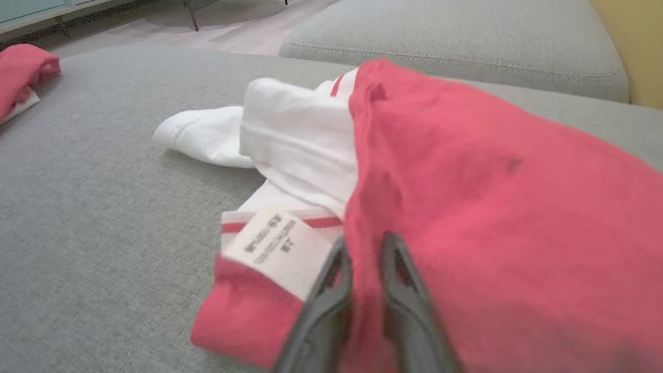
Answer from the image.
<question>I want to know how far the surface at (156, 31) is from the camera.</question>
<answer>About 204.4 cm</answer>
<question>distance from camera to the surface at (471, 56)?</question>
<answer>About 48.6 cm</answer>
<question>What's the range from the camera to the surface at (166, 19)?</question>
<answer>About 227.7 cm</answer>
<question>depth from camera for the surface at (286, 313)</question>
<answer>About 11.7 cm</answer>
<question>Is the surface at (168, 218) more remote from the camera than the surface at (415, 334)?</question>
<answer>Yes</answer>
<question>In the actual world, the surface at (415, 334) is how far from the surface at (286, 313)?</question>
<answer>About 6.4 cm</answer>
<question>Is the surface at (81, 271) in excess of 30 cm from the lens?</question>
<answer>No</answer>
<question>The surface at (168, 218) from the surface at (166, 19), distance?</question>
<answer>About 250.5 cm</answer>
